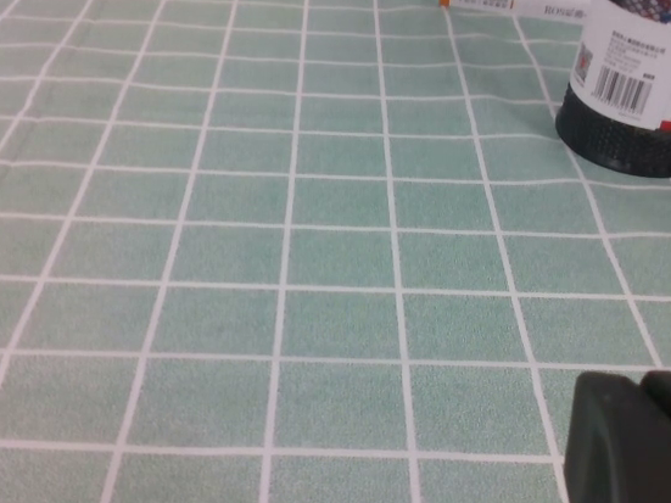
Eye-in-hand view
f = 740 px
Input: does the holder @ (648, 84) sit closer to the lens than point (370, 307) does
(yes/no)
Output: No.
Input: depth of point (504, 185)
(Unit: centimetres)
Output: Approx. 37.5 cm.
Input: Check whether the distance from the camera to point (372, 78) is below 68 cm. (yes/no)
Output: Yes.
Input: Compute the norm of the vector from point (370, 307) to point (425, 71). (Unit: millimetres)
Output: Approx. 222 mm.
